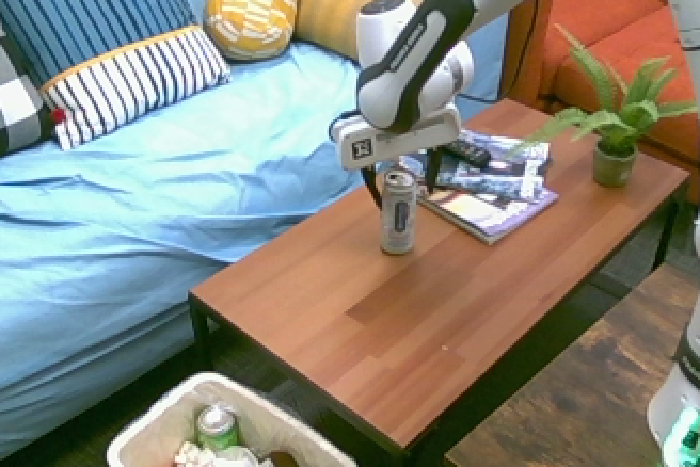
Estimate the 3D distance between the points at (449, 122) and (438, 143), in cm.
4.0
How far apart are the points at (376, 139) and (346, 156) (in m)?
0.052
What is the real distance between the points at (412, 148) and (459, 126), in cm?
8.0
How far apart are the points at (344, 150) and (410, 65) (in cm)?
27.3
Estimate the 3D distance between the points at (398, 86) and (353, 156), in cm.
24.6
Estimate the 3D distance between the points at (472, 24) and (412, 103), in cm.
14.1
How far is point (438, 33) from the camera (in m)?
0.985
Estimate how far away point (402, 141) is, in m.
1.297
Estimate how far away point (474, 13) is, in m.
0.959
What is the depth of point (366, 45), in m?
1.177
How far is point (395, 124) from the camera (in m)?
1.093
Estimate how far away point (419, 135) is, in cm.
129.9
